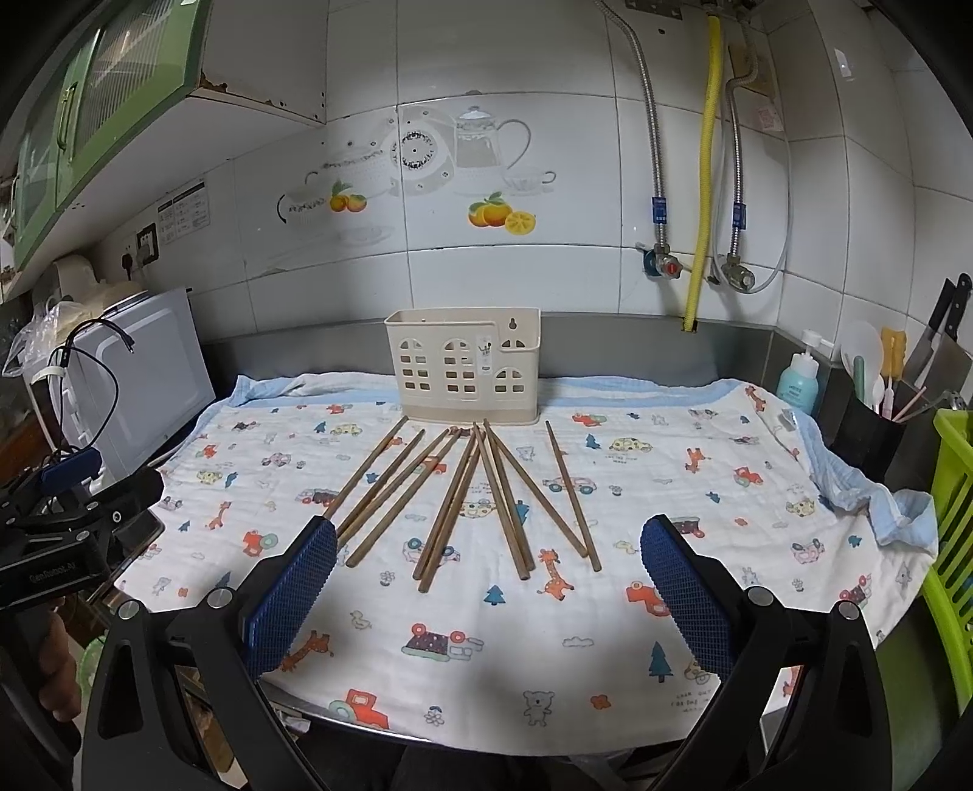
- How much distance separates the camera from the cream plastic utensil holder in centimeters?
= 46.2
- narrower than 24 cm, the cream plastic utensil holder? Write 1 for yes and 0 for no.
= 1
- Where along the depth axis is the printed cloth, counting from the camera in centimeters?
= 21.8
